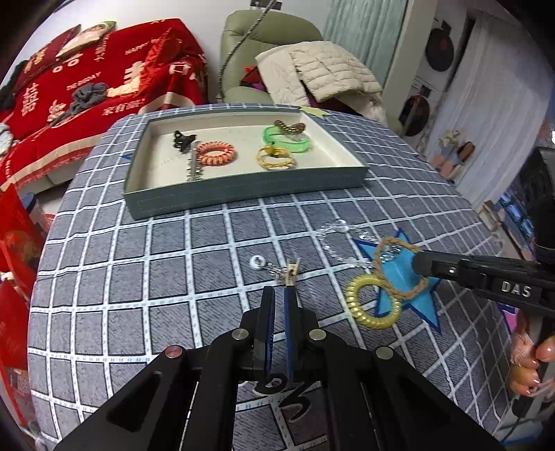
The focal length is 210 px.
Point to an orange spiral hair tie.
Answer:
[215,153]

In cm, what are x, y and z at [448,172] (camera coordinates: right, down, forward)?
(182.4, -70.6, 171.0)

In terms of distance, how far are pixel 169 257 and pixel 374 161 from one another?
0.368 metres

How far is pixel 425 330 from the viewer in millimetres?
157

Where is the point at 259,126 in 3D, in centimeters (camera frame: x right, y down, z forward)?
(-3.7, -20.4, 35.7)

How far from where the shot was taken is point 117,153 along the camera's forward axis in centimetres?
25.2

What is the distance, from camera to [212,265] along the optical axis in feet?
0.557

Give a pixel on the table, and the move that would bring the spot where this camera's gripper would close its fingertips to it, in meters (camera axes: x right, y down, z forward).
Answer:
(138, 278), offset (-0.117, -0.001, 0.018)

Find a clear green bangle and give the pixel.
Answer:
[286,139]

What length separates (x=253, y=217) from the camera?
0.694 ft

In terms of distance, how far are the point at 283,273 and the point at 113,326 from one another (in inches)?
5.86

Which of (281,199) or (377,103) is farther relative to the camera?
(377,103)

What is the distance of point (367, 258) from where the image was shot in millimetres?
202

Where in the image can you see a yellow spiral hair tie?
(373, 302)

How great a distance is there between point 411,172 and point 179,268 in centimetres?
43.6

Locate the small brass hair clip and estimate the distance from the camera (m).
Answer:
(289, 272), 0.176 m

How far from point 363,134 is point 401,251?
355 millimetres

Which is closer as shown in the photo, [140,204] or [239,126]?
[140,204]

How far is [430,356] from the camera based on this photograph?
0.139 metres

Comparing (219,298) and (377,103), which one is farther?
(377,103)

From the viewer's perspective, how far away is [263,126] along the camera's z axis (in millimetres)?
360

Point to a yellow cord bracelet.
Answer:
[275, 158]

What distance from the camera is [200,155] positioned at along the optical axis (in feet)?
0.809
